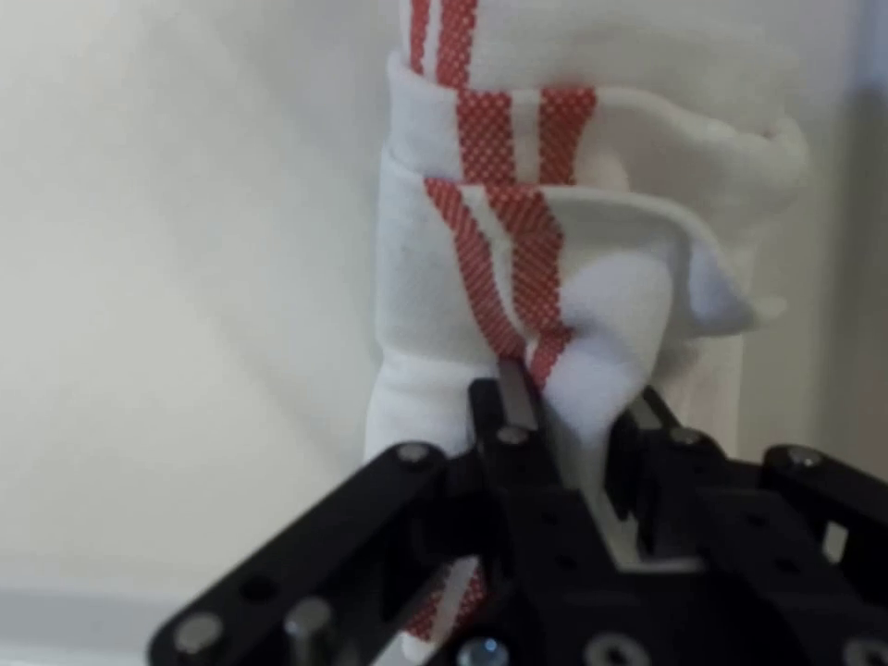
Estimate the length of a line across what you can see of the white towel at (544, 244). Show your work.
Real size ≈ 7.8 cm
Edge pixels: (378, 234), (729, 256)
Size in the image = √((729 − 378)² + (256 − 234)²) = 352 px
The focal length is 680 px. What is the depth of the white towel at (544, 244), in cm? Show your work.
Distance from the camera = focal length × real size / size in the image = 680 × 7.8 / 352 = 15.1 cm
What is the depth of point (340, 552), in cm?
9.5
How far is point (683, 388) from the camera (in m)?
0.165
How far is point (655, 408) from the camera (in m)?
0.146
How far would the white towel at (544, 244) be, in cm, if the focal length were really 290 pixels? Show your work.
Distance from the camera = focal length × real size / size in the image = 290 × 7.8 / 352 = 6.4 cm
